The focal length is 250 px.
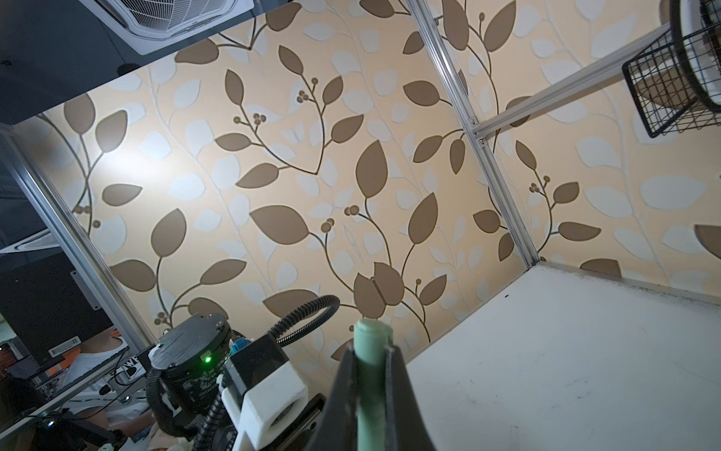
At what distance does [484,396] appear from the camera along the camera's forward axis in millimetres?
491

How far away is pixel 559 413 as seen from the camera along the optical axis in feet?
1.306

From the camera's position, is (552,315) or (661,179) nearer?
(661,179)

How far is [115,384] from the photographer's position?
81.9 centimetres

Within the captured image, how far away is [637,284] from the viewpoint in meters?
0.524

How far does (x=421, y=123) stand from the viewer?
2.517 feet

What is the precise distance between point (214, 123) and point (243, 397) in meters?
0.699

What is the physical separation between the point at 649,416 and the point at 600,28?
0.559 meters

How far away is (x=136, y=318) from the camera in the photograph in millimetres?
643

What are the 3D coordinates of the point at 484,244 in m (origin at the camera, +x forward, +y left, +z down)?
(0.823, -0.384, 0.073)

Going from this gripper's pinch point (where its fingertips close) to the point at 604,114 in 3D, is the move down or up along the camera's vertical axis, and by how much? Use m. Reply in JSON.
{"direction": "up", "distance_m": 0.238}

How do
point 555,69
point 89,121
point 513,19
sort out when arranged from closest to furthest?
1. point 555,69
2. point 513,19
3. point 89,121

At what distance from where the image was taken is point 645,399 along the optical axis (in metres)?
0.357

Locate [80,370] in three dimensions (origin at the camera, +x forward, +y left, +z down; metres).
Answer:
(0.796, 0.905, 0.441)

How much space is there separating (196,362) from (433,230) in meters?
0.681

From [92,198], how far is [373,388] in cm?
86.6

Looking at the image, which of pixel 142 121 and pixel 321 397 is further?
pixel 142 121

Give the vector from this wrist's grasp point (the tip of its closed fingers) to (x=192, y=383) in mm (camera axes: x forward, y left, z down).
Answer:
(116, 146, 76)

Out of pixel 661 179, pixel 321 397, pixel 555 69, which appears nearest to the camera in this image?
pixel 321 397

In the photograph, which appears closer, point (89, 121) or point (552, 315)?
point (552, 315)

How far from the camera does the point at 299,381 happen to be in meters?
0.152

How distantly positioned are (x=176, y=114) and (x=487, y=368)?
3.060 feet

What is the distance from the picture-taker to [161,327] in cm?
65.7

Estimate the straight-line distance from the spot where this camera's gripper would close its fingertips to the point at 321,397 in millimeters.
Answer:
170

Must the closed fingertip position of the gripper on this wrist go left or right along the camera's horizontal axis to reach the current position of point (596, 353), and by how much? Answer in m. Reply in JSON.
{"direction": "right", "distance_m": 0.409}

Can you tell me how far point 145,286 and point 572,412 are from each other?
0.931 meters

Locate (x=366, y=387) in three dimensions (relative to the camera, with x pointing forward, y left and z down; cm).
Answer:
(8.7, 0.0, 5.4)
